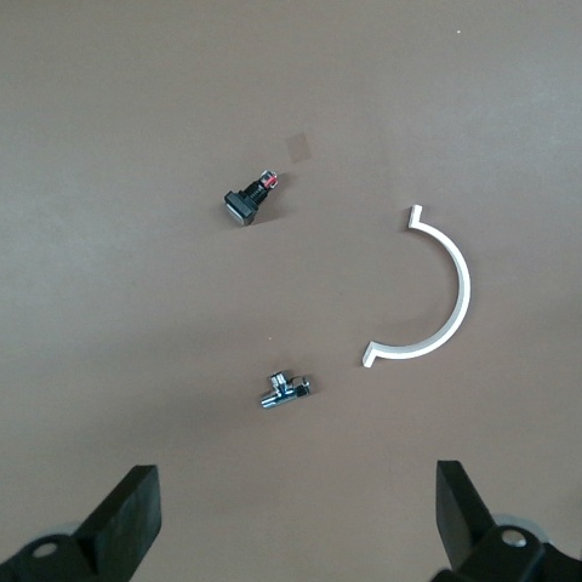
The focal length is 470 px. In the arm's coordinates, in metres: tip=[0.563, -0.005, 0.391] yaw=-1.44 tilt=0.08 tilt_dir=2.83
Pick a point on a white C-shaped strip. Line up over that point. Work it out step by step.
White C-shaped strip: pixel (376, 351)
Spot straight below the gripper: (332, 295)
Error right in the picture: about 0.051 m
Error up in the picture: about -0.065 m
Picture right, in the arm's axes = (cos(yaw), sin(yaw)) = (cos(-1.44), sin(-1.44)) = (0.130, -0.991)
Picture up, in the arm's axes = (-sin(yaw), cos(yaw)) = (0.991, 0.130)
Move = error right * picture right + error up * picture up = 0.051 * (0.130, -0.991) + (-0.065) * (0.991, 0.130) = (-0.058, -0.059) m
Target = tip + move = (0.563, -0.005) + (-0.058, -0.059) = (0.505, -0.064) m
Distance to move = sqrt((-0.058)^2 + (-0.059)^2) = 0.083 m
Lined up already (within 0.02 m)? 0.083 >= 0.02, so no
